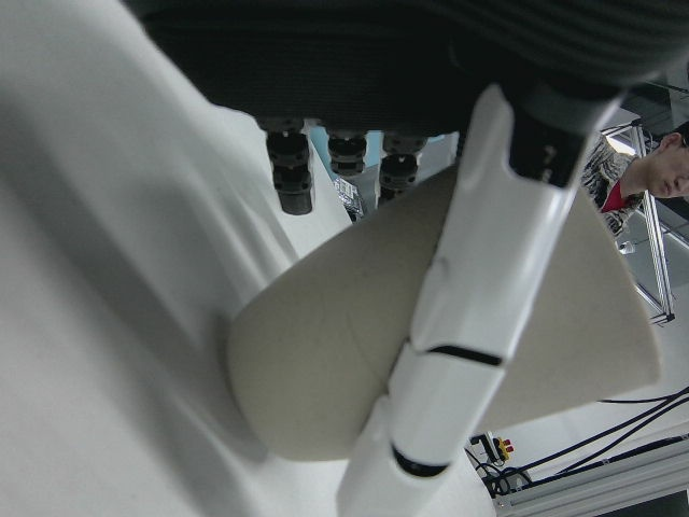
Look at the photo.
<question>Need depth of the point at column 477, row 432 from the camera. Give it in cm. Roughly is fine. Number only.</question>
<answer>11</answer>
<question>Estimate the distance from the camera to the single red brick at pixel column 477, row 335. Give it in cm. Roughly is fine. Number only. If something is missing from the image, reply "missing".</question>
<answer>missing</answer>
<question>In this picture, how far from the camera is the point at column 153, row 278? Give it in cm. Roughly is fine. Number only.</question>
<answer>14</answer>
